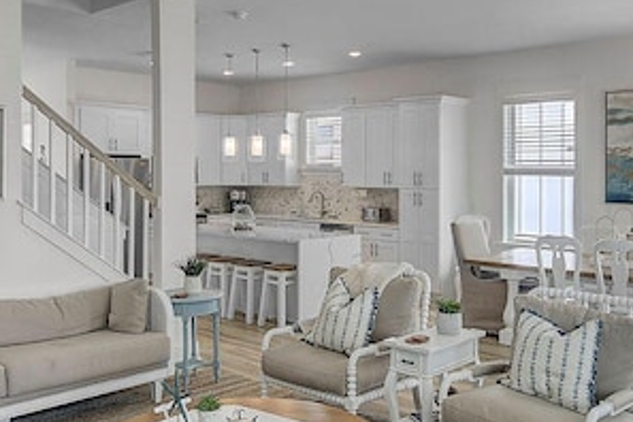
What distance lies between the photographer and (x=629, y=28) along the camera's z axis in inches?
297

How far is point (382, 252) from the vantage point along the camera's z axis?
9948 millimetres

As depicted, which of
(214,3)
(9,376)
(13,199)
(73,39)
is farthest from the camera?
(73,39)

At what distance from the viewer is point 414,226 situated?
9534 millimetres

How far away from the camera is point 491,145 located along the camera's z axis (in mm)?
9258

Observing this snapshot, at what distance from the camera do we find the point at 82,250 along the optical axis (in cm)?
560

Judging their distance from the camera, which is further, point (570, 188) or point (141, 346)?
point (570, 188)

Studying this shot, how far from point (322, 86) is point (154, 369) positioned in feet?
21.4

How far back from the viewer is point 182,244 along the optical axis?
6132mm

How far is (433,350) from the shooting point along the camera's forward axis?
400cm

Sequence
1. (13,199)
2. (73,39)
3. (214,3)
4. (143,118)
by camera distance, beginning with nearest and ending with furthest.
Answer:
(13,199), (214,3), (73,39), (143,118)

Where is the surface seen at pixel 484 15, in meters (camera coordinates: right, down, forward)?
(1.40, -1.60, 7.04)

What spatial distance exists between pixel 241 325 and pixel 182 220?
7.27ft

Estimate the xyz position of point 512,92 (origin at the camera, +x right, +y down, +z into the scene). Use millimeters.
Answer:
(2108, -1248, 8999)

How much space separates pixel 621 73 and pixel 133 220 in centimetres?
492

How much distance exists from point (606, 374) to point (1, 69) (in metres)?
3.97

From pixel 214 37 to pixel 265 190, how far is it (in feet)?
13.4

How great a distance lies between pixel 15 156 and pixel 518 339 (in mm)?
3390

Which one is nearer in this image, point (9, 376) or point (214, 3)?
point (9, 376)

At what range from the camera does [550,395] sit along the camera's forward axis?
11.7 ft

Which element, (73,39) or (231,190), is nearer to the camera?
(73,39)

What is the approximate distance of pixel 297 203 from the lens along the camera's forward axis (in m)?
11.4

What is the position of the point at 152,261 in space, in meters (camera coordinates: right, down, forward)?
(-1.21, 0.38, 6.04)
